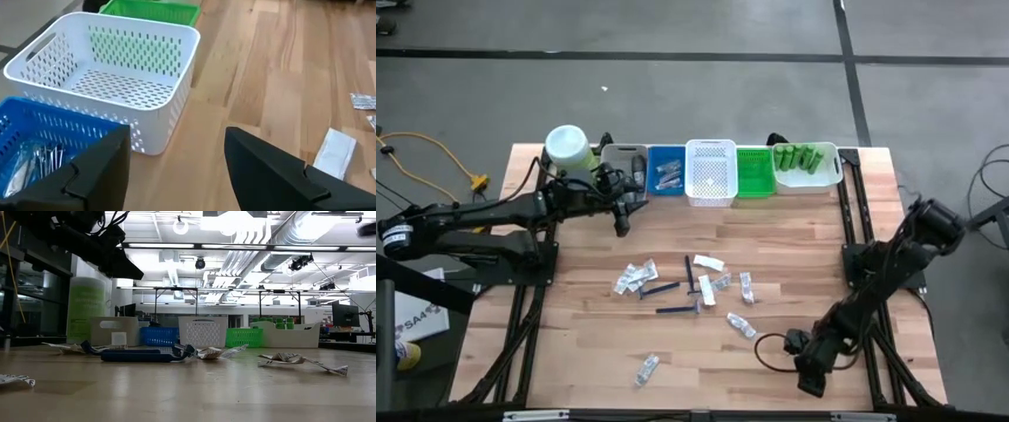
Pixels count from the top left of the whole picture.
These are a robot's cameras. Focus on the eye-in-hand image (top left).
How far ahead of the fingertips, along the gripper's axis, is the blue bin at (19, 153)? Roughly 19.0 centimeters
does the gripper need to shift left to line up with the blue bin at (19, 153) Yes
